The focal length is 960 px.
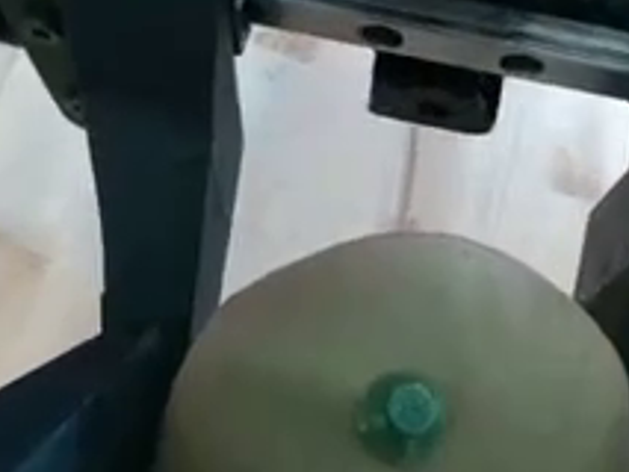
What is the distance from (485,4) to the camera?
13.2 centimetres

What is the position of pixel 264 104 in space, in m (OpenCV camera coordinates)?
(-0.023, -0.062, 0.454)

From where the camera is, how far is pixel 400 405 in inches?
3.22

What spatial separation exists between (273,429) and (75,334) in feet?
1.011

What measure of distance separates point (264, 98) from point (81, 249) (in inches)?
4.59

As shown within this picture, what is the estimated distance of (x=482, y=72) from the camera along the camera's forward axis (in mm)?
151

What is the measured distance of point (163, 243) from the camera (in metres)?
0.118

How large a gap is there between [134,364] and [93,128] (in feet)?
0.115

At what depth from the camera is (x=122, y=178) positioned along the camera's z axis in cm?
11.8

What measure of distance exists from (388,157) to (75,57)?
1.166ft

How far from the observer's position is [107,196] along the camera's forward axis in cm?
11.8

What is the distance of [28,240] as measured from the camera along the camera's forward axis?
0.389 meters

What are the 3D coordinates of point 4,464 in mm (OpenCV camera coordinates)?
(-23, 17, 74)

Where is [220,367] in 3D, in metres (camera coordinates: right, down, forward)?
(-0.009, 0.012, 0.091)

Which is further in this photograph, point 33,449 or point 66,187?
point 66,187

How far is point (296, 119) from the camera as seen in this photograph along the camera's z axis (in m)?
0.458

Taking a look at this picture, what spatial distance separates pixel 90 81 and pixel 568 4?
0.208 ft

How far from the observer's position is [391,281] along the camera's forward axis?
0.302 feet
